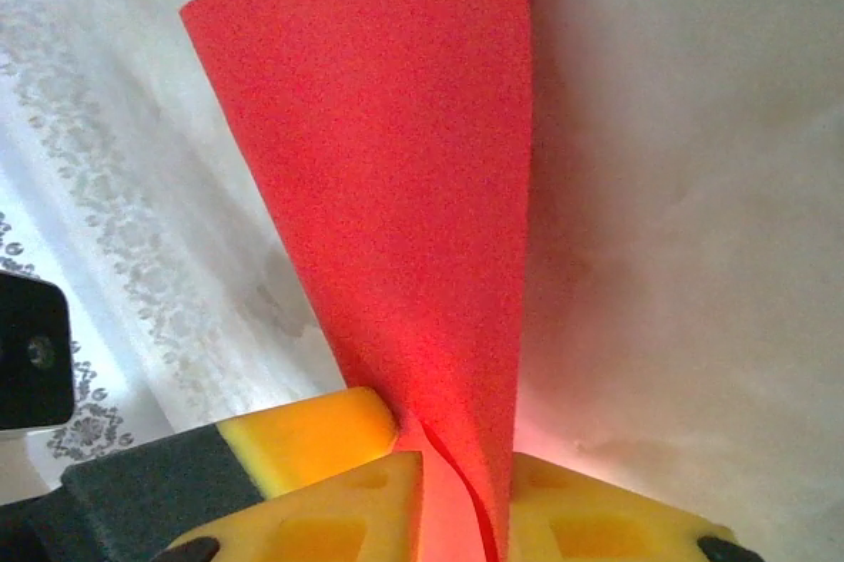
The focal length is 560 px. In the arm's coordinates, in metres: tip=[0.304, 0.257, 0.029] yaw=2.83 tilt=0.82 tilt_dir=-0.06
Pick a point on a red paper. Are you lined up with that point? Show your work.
Red paper: at (365, 53)
Going straight down, the gripper lands at: (531, 417)
Offset right in the picture: about -0.036 m
Offset up in the picture: about 0.059 m
Picture right, in the arm's axes = (cos(yaw), sin(yaw)) = (cos(2.83), sin(2.83)) = (-0.952, 0.307)
Picture up, in the arm's axes = (-sin(yaw), cos(yaw)) = (-0.307, -0.952)
Move = offset right * picture right + offset up * picture up = -0.036 * (-0.952, 0.307) + 0.059 * (-0.307, -0.952) = (0.016, -0.067) m
New position = tip + move = (0.304, 0.257) + (0.016, -0.067) = (0.320, 0.190) m
Distance to move = sqrt(0.016^2 + (-0.067)^2) = 0.069 m
Lined up (within 0.02 m)? 0.069 >= 0.02, so no
